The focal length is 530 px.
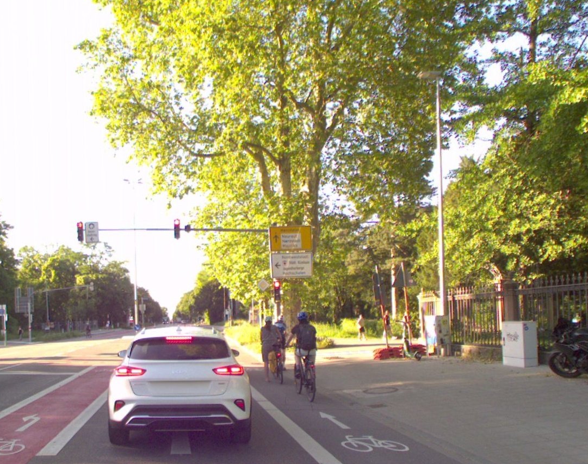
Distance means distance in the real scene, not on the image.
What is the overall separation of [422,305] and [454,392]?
31.8 ft

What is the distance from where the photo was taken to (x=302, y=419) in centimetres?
821

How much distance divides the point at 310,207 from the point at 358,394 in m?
15.6

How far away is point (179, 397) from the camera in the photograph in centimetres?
581

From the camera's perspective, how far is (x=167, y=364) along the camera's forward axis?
591cm

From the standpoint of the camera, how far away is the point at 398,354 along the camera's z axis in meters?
17.6

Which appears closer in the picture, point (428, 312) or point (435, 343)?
point (435, 343)

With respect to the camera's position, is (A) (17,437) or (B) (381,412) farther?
(B) (381,412)

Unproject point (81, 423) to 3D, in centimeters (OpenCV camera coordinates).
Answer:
(-321, 284, 725)

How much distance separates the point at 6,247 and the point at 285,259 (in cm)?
5270

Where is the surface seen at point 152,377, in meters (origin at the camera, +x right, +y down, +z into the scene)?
(-1.64, 1.65, 5.79)

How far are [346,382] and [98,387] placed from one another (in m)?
5.89

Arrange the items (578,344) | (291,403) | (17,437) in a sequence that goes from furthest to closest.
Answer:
(578,344), (291,403), (17,437)

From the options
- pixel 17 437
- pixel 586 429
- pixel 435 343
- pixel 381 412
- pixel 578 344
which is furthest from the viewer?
pixel 435 343

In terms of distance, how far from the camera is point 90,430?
6777 millimetres

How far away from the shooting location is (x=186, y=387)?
587 cm

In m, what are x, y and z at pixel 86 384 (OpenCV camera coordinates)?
(-5.13, 3.68, 12.02)

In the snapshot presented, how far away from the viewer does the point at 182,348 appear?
6046mm

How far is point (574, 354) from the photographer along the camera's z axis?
10.6 metres

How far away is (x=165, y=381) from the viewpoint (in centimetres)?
582

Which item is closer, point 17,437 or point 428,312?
point 17,437

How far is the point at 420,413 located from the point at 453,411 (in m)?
0.49

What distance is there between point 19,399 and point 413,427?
740cm
